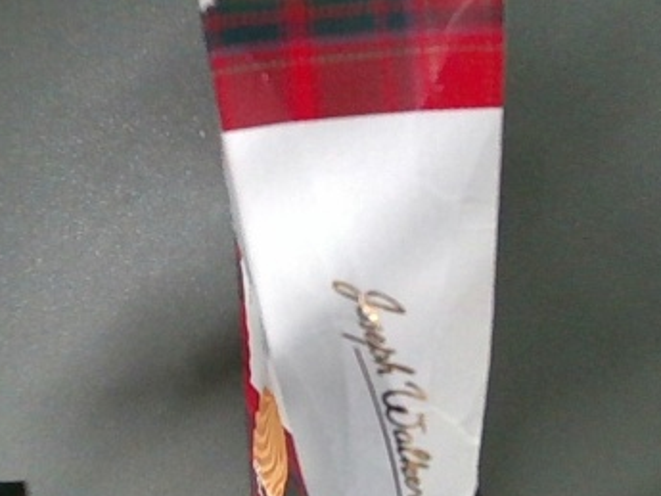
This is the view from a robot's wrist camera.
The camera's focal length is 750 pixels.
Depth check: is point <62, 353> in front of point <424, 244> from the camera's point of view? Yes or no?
no
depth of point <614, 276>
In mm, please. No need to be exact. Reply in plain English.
Estimated at 212 millimetres.
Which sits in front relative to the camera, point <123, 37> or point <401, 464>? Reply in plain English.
It's point <401, 464>.
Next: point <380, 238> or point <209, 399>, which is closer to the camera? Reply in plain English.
That's point <380, 238>.
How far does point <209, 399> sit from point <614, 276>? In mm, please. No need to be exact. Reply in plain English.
Best guess: 119 millimetres.
